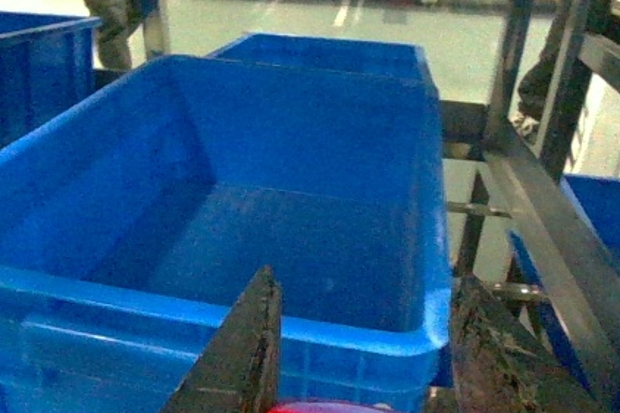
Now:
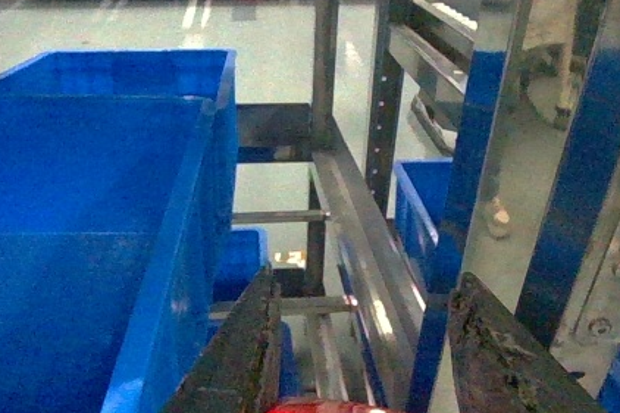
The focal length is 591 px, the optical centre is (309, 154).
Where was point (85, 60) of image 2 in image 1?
[284, 44]
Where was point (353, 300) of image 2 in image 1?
[537, 290]
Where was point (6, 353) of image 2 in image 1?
[245, 278]
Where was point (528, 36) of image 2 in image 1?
out of view
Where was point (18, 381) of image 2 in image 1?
hidden
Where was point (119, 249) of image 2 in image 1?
[328, 209]
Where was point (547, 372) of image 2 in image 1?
on the gripper
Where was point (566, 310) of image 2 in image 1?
out of view
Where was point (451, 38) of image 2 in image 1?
out of view
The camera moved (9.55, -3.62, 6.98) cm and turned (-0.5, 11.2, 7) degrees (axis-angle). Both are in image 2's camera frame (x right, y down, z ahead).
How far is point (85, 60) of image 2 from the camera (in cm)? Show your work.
Same point in image 1: (284, 44)
Lens distortion: small
Without the rotation = (284, 44) rotated by (0.5, -11.2, -7) degrees = (152, 46)
Shift in x = 152 - 85 = 67 px
Pixels from centre = 152 - 309 = -157 px
Depth = (focal length * move right - pixels from centre * move ahead) / shift = (591 * 9.55 - (-157) * 6.98) / 67 = (5644.05 - (-1095.86)) / 67 = 6739.91 / 67 = 100.6 cm
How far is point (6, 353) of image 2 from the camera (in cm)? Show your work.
Same point in image 1: (245, 278)
Lens distortion: small
Without the rotation = (245, 278) rotated by (0.5, -11.2, -7) degrees = (141, 292)
Shift in x = 141 - 6 = 135 px
Pixels from centre = 141 - 309 = -168 px
Depth = (focal length * move right - pixels from centre * move ahead) / shift = (591 * 9.55 - (-168) * 6.98) / 135 = (5644.05 - (-1172.64)) / 135 = 6816.69 / 135 = 50.5 cm
